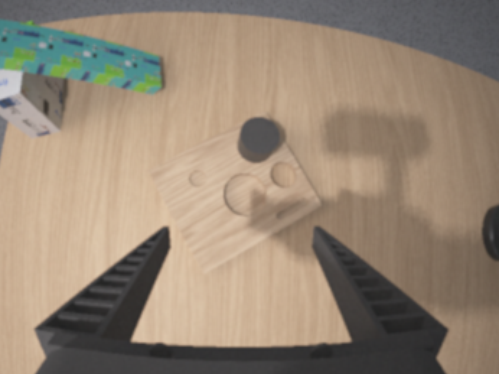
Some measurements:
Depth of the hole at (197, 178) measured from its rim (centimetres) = 0.5
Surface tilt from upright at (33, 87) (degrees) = 0
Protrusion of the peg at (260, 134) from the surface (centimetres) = 3.3
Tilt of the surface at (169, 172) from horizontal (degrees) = 0
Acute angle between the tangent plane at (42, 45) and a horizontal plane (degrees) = 41
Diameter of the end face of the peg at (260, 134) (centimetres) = 4.2
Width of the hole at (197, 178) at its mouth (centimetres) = 1.9
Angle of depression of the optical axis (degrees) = 75
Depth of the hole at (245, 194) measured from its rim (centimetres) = 1.0
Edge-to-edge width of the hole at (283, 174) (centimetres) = 3.1
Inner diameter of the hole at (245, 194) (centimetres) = 4.8
